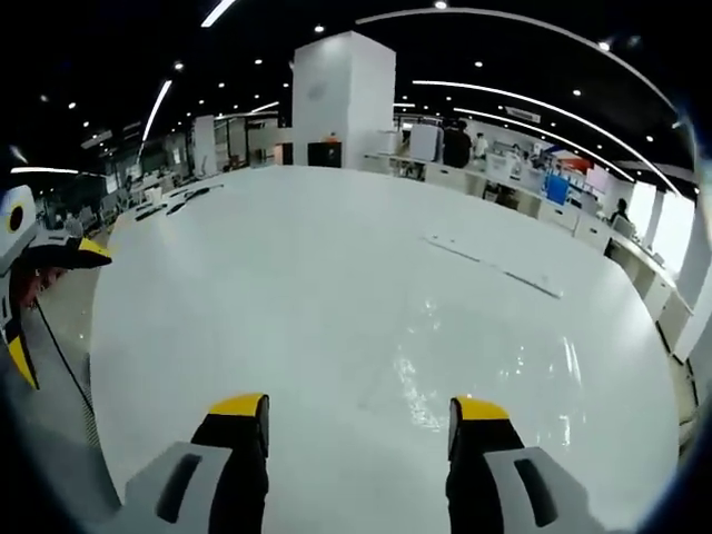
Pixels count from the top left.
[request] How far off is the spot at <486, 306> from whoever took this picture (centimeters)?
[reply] approx. 28.5 cm
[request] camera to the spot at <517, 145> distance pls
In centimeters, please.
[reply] approx. 399.2 cm
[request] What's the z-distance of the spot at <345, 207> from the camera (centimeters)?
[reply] approx. 59.5 cm
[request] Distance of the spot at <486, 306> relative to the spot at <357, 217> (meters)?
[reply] approx. 0.357 m
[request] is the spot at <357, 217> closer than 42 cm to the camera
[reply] no
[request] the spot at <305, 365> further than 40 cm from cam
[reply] no
